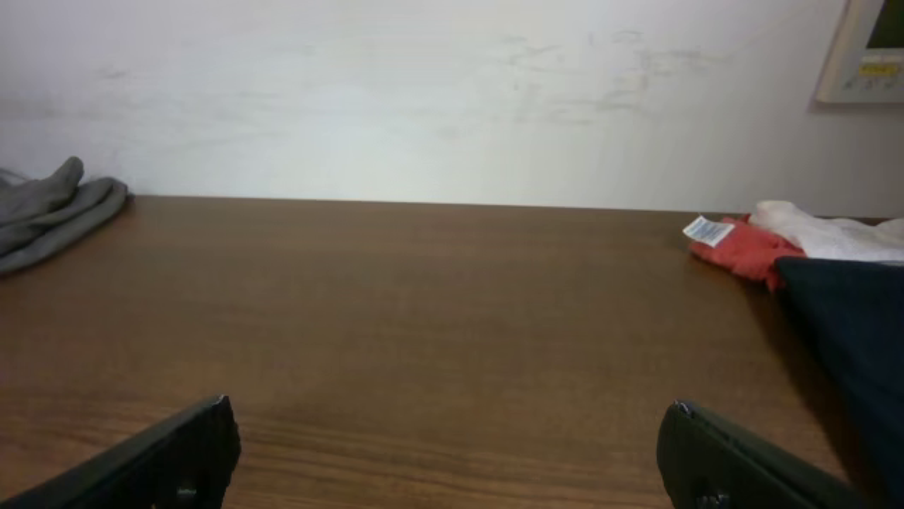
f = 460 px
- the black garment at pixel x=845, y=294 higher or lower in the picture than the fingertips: higher
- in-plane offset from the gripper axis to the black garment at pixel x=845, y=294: 323 millimetres right and 114 millimetres down
